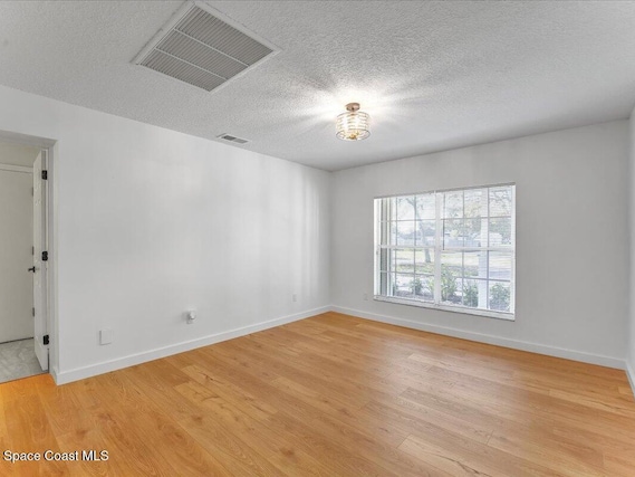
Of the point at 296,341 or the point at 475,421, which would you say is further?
the point at 296,341

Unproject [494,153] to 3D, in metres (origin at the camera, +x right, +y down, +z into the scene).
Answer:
(2.13, -1.02, 3.86)

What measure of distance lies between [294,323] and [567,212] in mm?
3634

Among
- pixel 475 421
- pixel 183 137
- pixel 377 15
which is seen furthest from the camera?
pixel 183 137

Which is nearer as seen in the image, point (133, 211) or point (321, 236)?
point (133, 211)

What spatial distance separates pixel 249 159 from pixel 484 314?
11.8ft

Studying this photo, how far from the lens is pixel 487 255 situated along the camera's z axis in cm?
400

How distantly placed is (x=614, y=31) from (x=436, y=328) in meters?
3.43

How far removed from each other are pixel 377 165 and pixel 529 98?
246 centimetres

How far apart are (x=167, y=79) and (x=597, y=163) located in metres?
4.05

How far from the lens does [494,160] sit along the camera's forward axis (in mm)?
3865

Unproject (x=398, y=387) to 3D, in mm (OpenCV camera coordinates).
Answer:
(692, 1263, 2734)

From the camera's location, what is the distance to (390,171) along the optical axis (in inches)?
191

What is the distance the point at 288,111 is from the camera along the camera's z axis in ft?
9.69

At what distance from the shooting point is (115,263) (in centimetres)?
307

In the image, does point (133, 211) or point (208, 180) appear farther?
point (208, 180)

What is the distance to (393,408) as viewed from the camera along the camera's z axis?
2.39m

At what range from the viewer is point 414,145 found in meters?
4.05

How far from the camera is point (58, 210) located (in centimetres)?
276

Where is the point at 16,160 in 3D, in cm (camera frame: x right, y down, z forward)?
(-371, -96, 390)

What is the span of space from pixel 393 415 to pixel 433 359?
126 cm

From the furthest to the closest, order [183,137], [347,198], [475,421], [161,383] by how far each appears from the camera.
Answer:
[347,198], [183,137], [161,383], [475,421]

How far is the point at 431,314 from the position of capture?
4.37 m
